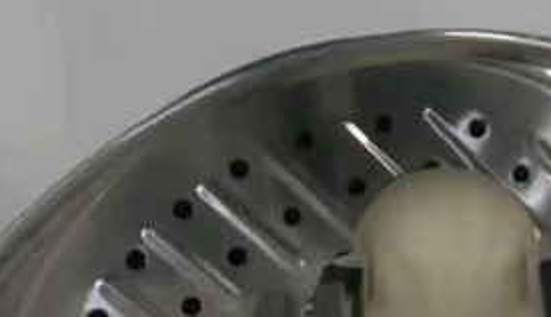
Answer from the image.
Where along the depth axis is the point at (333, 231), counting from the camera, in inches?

9.4

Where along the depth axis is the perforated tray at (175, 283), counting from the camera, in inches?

9.3

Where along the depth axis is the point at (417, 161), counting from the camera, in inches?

9.1

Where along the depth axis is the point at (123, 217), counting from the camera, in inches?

8.9

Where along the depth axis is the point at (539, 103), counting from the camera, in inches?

8.9

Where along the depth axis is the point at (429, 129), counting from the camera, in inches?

9.0

